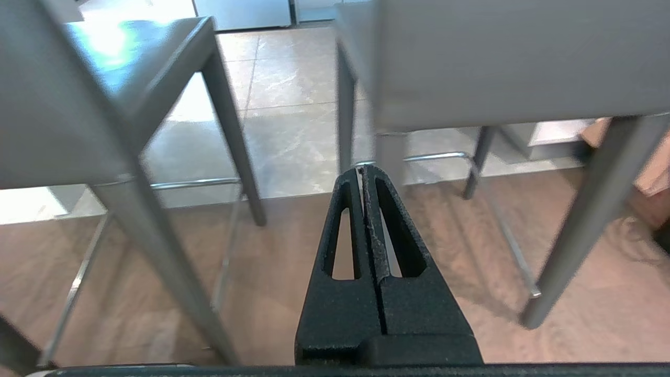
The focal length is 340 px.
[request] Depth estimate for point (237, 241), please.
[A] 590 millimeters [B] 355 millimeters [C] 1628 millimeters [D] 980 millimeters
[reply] D
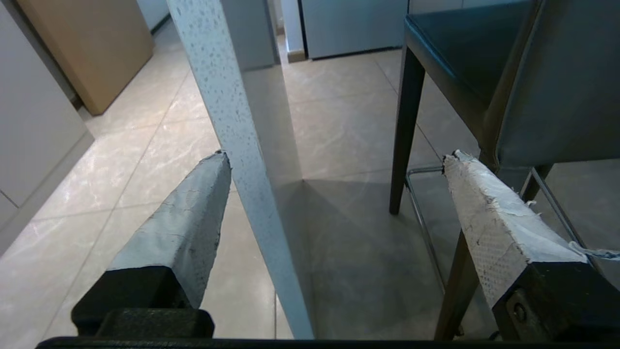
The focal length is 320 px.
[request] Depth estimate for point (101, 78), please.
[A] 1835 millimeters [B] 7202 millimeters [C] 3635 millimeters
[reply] A
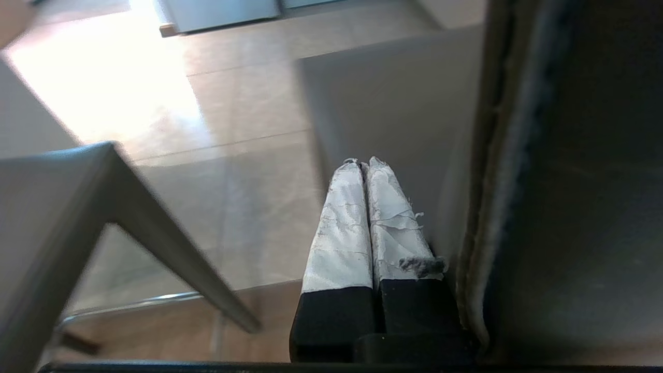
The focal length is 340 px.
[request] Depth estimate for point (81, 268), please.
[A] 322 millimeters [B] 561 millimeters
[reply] A
